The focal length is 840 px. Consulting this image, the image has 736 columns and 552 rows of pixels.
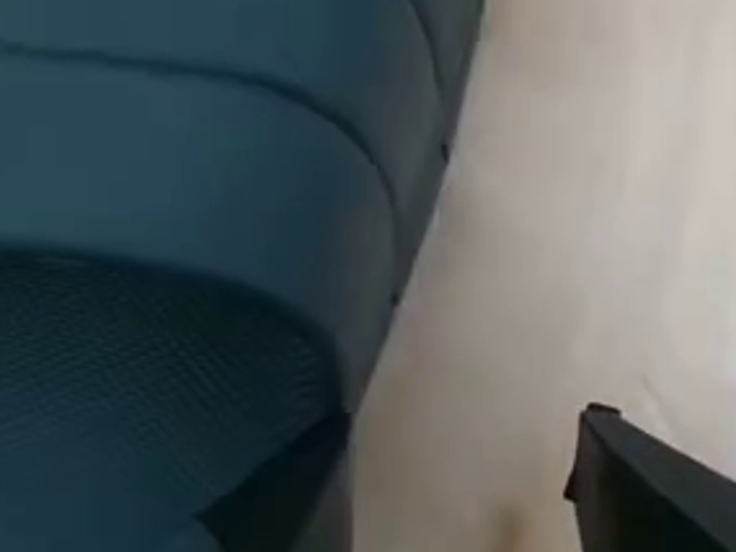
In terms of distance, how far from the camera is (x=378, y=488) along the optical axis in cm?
13.6

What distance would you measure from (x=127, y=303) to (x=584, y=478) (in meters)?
0.062

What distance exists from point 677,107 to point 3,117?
10.2 cm

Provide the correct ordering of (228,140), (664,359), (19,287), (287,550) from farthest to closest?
1. (664,359)
2. (19,287)
3. (228,140)
4. (287,550)

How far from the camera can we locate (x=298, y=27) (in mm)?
94

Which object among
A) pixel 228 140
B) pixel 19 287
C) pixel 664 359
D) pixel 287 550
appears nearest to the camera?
pixel 287 550

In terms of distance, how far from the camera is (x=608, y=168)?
13.8cm

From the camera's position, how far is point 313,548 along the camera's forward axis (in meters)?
0.074

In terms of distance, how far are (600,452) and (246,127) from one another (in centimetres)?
5.3

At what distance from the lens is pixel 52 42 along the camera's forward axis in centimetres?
9.3

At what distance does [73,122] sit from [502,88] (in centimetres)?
7.9

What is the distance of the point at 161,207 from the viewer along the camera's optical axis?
87mm

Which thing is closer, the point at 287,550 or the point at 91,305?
the point at 287,550

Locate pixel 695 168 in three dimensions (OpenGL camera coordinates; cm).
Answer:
(5.3, 1.7, -13.5)

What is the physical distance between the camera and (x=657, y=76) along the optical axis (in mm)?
140

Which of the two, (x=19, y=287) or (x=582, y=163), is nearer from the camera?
(x=19, y=287)

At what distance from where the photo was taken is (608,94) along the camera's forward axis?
141mm

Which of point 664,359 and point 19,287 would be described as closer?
point 19,287

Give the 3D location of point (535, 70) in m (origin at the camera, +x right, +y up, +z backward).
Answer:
(0.029, 0.035, -0.144)

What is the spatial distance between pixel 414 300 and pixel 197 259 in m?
0.061

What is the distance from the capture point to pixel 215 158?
0.291 feet

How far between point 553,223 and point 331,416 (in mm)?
57

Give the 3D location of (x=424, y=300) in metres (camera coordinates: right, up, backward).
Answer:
(0.010, -0.004, -0.141)
